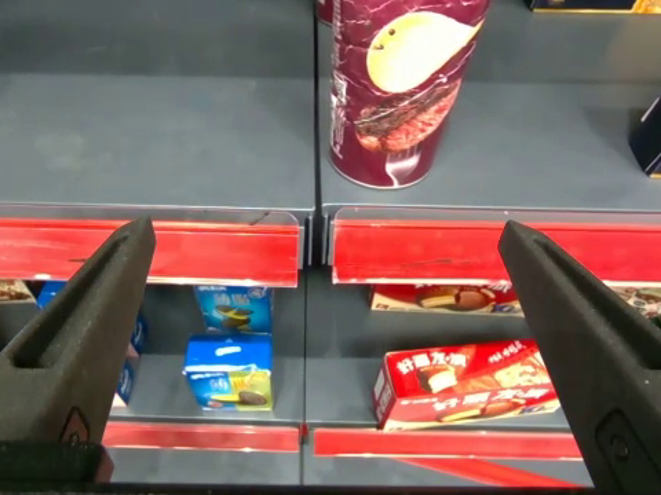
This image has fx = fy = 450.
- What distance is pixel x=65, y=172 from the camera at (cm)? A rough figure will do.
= 27
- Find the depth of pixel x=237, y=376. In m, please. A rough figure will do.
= 0.48
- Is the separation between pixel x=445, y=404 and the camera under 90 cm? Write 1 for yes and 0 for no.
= 1
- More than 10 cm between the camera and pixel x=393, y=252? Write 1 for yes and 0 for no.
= 1
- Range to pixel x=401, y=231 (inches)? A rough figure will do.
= 10
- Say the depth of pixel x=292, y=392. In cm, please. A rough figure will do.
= 58
